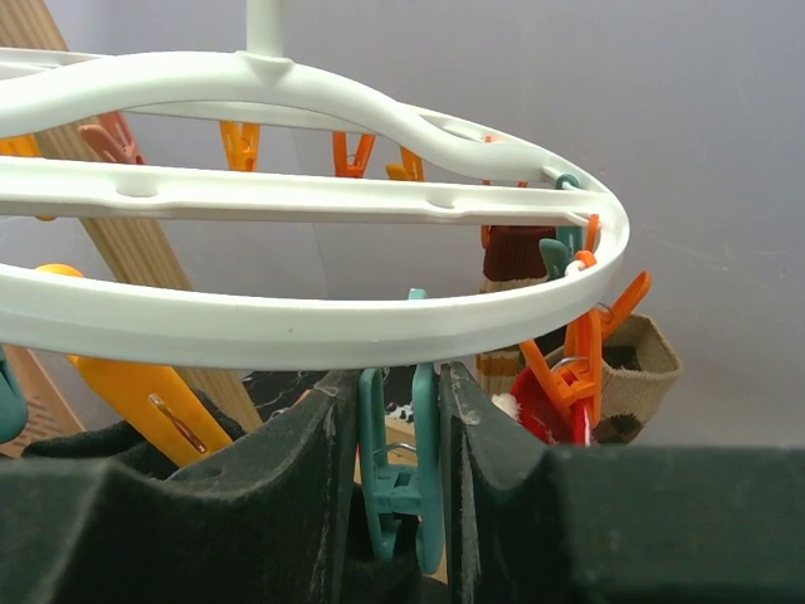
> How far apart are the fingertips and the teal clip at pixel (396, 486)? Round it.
Approximately 3 cm.
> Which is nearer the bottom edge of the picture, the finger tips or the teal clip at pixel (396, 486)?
The teal clip at pixel (396, 486).
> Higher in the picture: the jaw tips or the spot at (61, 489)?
The jaw tips.
